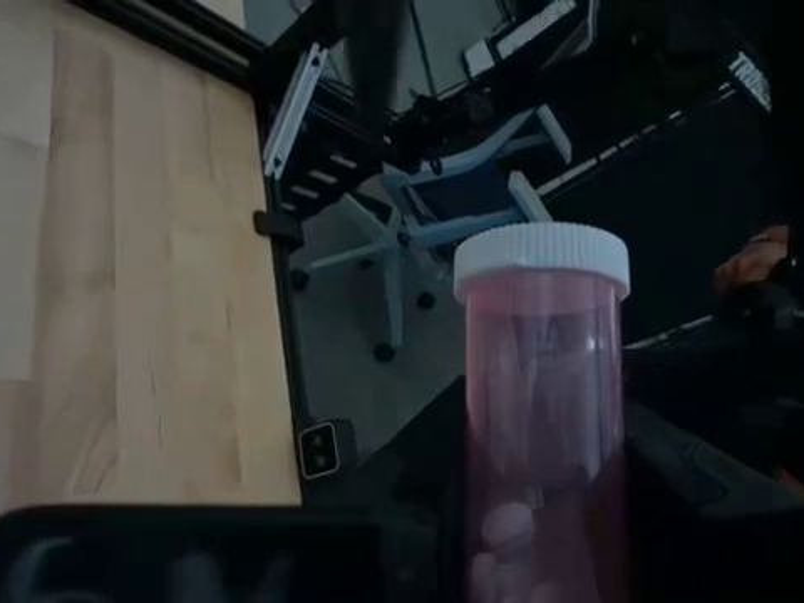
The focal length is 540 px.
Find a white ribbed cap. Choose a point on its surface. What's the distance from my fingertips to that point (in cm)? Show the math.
Where the fingertips would meet: pixel (531, 401), depth ≈ 11.0 cm
White ribbed cap: pixel (535, 245), depth ≈ 7.9 cm
Ahead = object depth − fingertip depth = 7.9 − 11.0 = -3.1 cm
Right of the fingertips ≈ -0.2 cm
Down from the fingertips ≈ -2.8 cm
Total distance = √(ahead² + right² + down²) = √((-3.1)² + (-0.2)² + (-2.8)²) = 4.2 cm
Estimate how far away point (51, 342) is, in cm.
37.3
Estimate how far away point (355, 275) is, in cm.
199.4
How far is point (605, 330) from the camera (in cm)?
7.9
